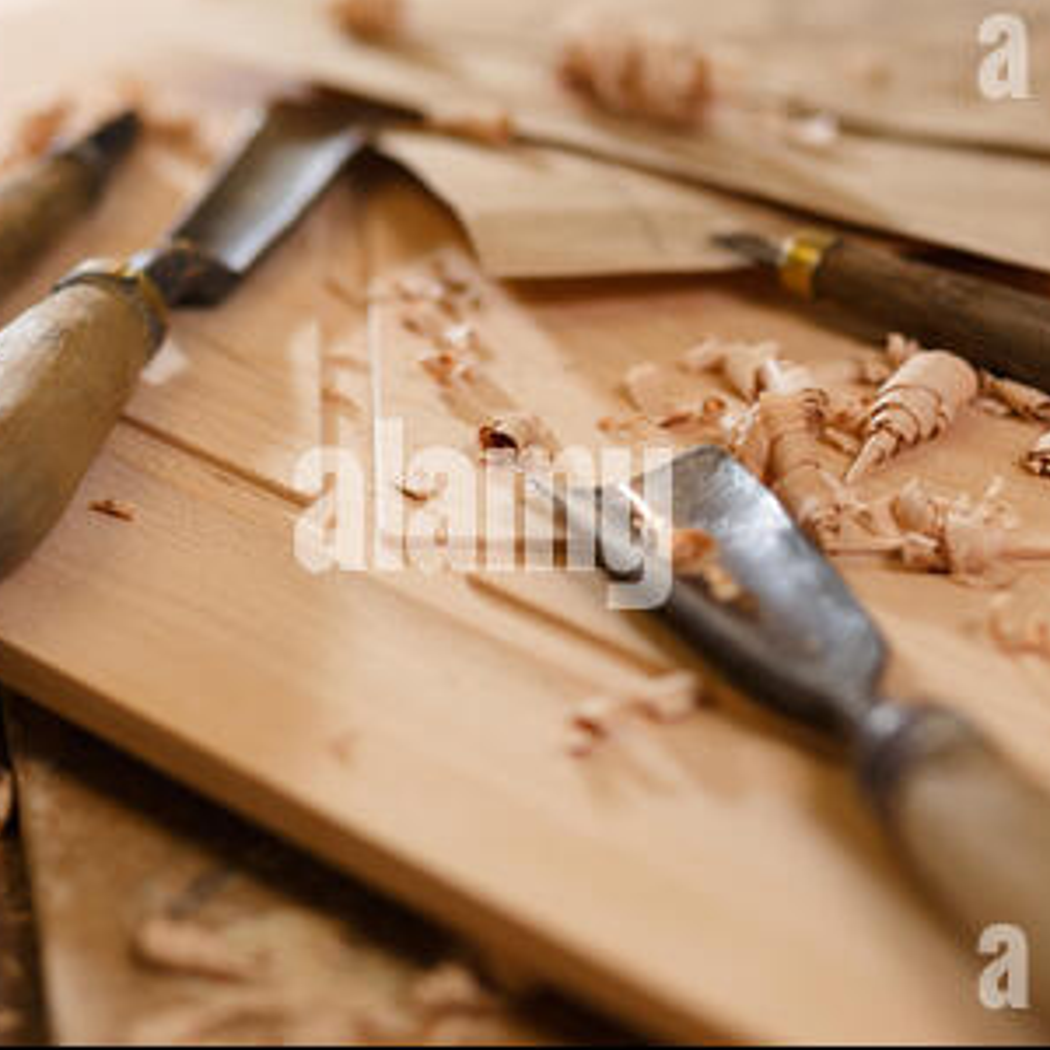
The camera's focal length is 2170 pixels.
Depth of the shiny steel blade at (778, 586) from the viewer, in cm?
60
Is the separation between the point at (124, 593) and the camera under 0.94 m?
yes
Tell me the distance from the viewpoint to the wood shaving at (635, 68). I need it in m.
0.85
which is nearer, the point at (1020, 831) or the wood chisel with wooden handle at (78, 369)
point at (1020, 831)
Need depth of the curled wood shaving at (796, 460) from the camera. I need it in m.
0.65
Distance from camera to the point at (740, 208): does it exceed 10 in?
yes
